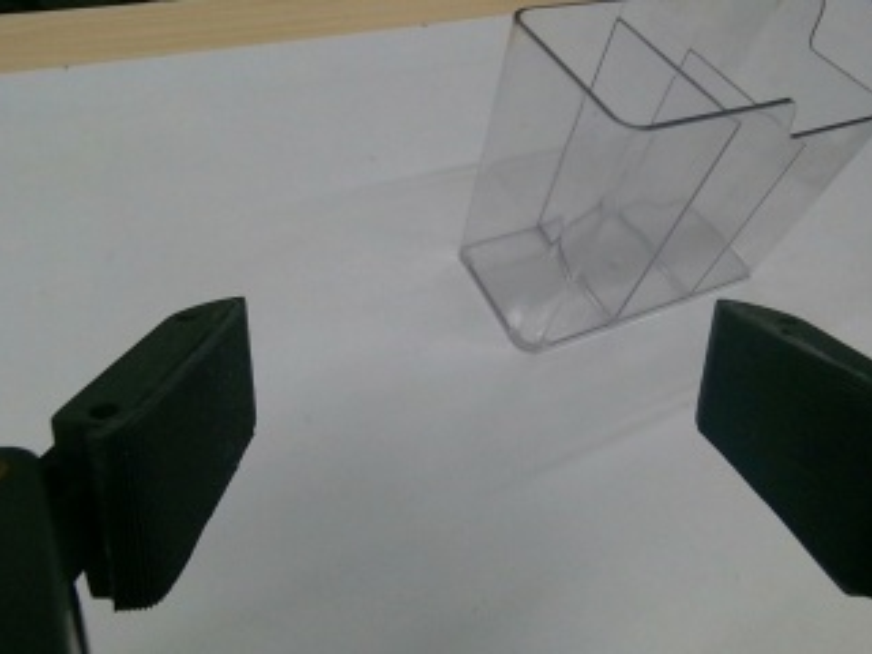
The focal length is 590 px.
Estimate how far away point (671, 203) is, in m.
0.183
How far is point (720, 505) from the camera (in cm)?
20.1
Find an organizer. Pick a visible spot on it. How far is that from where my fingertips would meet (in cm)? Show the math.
Where the fingertips would meet: at (491, 338), depth ≈ 11.2 cm
Organizer: at (682, 123), depth ≈ 15.2 cm
Forward = object depth − fingertip depth = 15.2 − 11.2 = 4.0 cm
Right of the fingertips ≈ 5.3 cm
Down from the fingertips ≈ -5.5 cm
Total distance = √(forward² + right² + down²) = √(4.0² + 5.3² + (-5.5)²) = 8.6 cm
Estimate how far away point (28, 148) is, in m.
0.254
